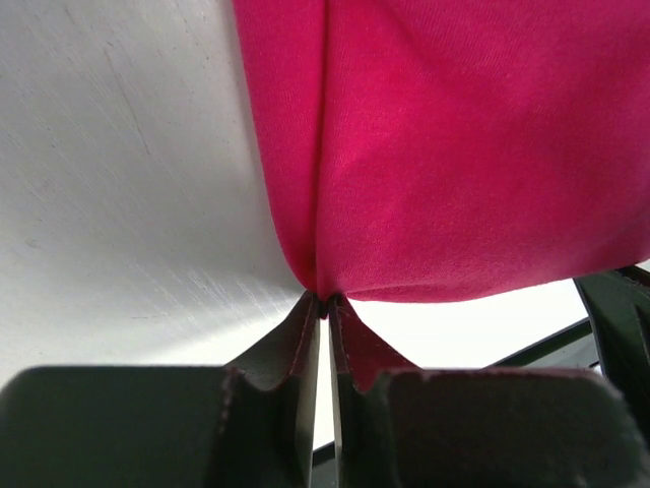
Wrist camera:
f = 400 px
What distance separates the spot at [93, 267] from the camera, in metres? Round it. Somewhere near 0.11 metres.
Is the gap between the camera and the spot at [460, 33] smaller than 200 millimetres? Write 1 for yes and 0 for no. 1
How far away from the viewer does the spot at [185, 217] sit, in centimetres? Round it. 11 centimetres or so.
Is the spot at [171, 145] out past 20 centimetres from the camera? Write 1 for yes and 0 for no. 0
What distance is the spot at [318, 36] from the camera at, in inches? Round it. 3 inches or so.
